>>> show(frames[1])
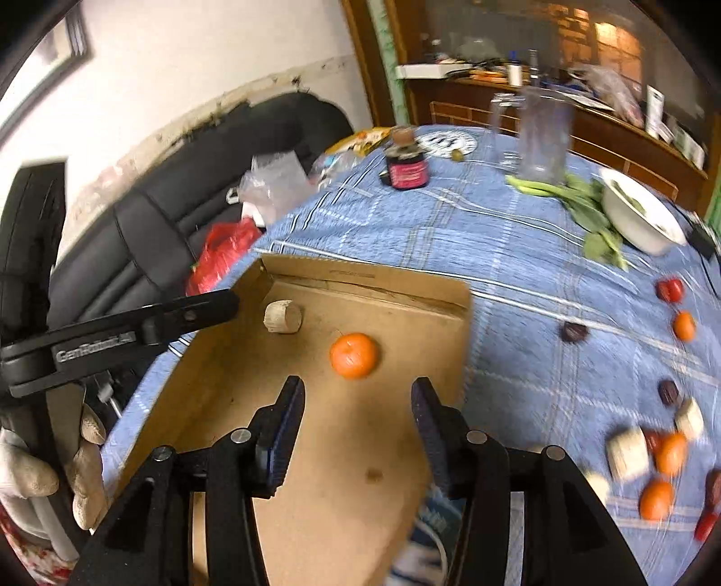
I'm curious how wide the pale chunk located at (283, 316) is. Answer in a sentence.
A gripper closing on the pale chunk located at (283, 316) needs an opening of about 0.034 m.
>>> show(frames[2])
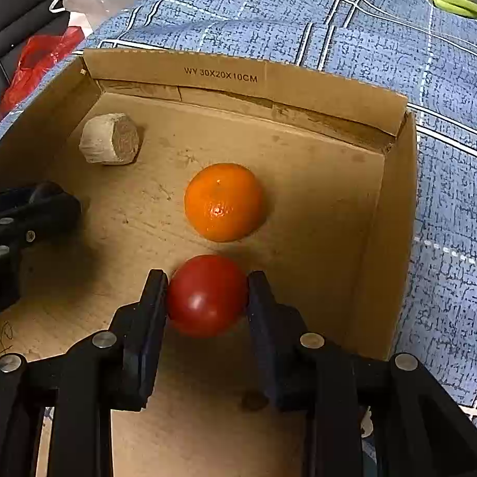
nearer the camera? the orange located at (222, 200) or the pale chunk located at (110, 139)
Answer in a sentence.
Between the orange located at (222, 200) and the pale chunk located at (110, 139), the one closer to the camera is the orange.
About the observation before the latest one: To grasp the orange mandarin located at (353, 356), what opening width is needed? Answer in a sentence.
In reality, the orange mandarin located at (353, 356) is 0.036 m wide.
